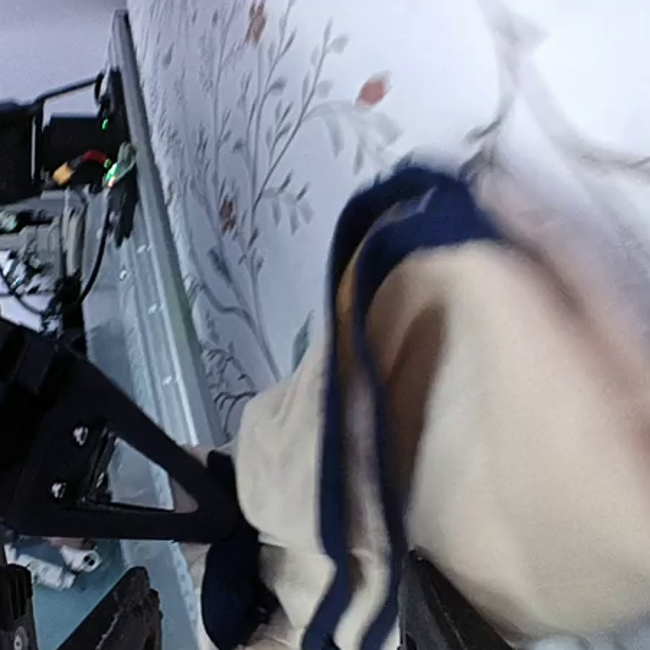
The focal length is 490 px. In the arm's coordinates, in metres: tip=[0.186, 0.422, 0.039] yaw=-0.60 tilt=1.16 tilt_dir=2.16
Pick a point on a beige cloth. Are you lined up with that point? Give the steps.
Beige cloth: at (549, 447)
Where the gripper would land if lowered vertically: (370, 559)
Offset right in the image: about 0.040 m
Offset up in the image: about 0.037 m
Image right, in the arm's axes = (cos(yaw), sin(yaw)) = (cos(-0.60), sin(-0.60)) = (0.825, -0.565)
Image up, in the arm's axes = (-sin(yaw), cos(yaw)) = (0.565, 0.825)
Move = offset right * image right + offset up * image up = 0.040 * (0.825, -0.565) + 0.037 * (0.565, 0.825) = (0.054, 0.008) m
New position = tip + move = (0.186, 0.422) + (0.054, 0.008) = (0.240, 0.430) m
Length of the move = sqrt(0.054^2 + 0.008^2) = 0.055 m
Lined up (within 0.02 m)? 0.055 >= 0.02, so no
